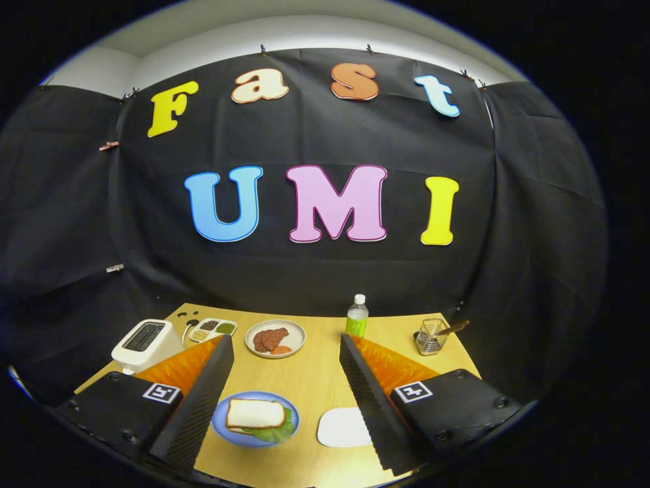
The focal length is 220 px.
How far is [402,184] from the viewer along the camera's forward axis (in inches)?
29.19

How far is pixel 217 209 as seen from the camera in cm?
77.3

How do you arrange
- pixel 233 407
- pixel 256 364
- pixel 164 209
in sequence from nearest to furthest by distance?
pixel 233 407 < pixel 256 364 < pixel 164 209

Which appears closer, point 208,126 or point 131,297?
point 208,126

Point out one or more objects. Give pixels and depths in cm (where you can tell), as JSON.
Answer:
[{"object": "small white divided dish", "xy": [212, 331], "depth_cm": 66.1}, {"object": "wooden desk", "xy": [312, 379], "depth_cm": 48.7}, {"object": "leafy greens", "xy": [276, 434]}, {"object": "white tray", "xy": [342, 427]}, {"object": "metal mesh holder", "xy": [429, 337]}, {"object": "green bottle", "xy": [357, 316], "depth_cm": 58.6}]

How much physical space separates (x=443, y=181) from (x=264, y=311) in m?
0.950

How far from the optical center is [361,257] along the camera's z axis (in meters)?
0.819

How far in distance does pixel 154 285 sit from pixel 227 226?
584 mm

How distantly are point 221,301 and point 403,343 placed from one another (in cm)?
78.1

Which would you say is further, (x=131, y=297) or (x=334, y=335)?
(x=131, y=297)

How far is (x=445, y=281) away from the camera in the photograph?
0.846 meters

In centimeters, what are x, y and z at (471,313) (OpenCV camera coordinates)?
(70.0, 35.0, 82.2)

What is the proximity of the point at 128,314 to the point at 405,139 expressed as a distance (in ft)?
5.211

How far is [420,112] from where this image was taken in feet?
2.154

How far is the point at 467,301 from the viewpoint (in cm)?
87.1

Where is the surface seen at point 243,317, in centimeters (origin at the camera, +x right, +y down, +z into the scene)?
(-31.6, 33.5, 79.2)

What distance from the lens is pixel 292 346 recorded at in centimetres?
63.0

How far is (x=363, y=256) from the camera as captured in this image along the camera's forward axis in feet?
2.682
